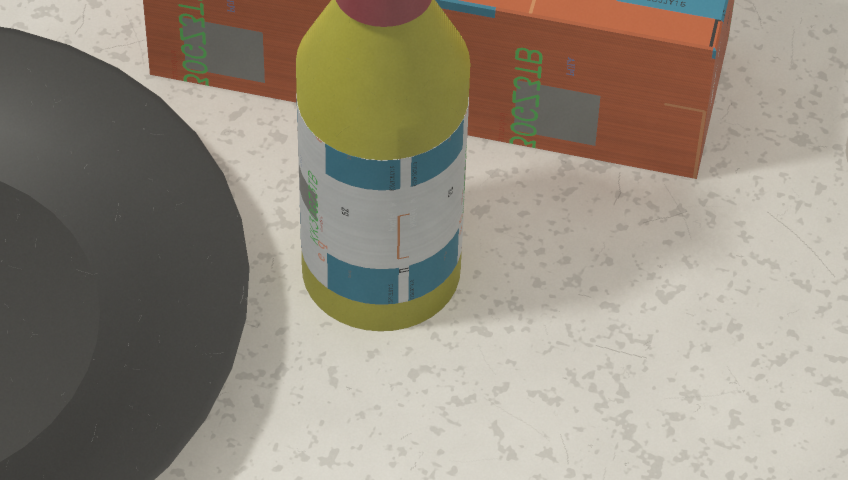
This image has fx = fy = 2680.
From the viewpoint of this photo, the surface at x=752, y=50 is 975mm away.
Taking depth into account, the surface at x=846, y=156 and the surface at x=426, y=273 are 168mm apart.
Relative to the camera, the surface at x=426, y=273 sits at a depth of 876mm.
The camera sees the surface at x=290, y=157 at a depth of 939mm.
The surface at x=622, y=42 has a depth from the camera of 891mm.
